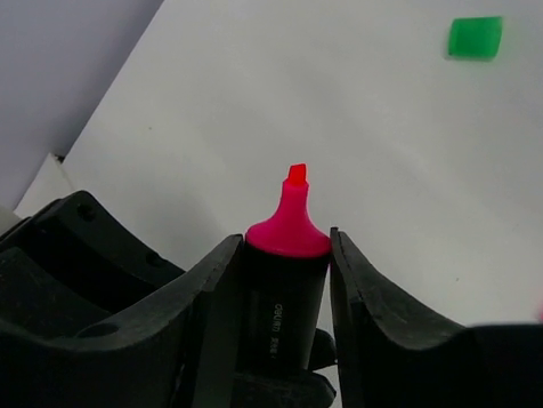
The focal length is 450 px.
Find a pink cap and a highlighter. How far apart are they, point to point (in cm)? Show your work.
Pink cap: pixel (290, 233), depth ≈ 13.9 cm
Highlighter: pixel (284, 261), depth ≈ 13.8 cm
Offset across the image ≈ 0.8 cm
Depth offset = 13.9 - 13.8 = 0.1 cm
Total distance = sqrt(offset across the image^2 + depth offset^2) = sqrt(0.8^2 + 0.1^2) = 0.8 cm
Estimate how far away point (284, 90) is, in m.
0.380
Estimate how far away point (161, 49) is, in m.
0.481
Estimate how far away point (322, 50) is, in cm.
36.6
